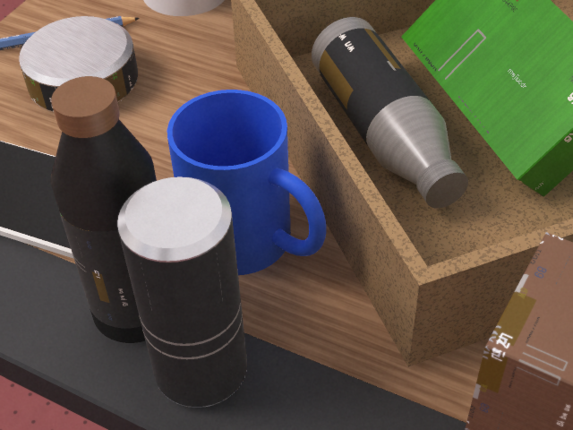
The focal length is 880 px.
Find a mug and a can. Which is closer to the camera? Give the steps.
Mug: pixel (251, 184), depth: about 49.9 cm
Can: pixel (186, 288), depth: about 40.9 cm
Compare the depths: 40.9 < 49.9
Answer: can
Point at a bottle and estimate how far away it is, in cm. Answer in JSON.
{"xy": [98, 197], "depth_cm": 43.4}
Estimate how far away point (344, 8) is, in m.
0.684
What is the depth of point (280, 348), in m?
0.516
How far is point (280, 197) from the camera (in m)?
0.526
